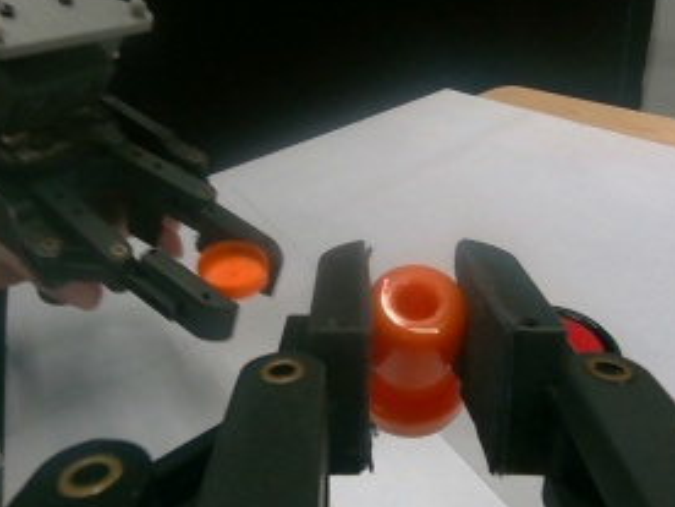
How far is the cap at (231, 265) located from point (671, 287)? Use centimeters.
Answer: Approx. 23.7 cm.
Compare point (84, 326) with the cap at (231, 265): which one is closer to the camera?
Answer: The cap at (231, 265).
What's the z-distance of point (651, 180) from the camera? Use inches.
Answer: Approx. 14.9 in.
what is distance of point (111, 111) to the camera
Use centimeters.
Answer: Approx. 23.3 cm.
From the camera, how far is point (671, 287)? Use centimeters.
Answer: Approx. 28.1 cm.
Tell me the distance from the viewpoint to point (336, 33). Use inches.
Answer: Approx. 32.9 in.
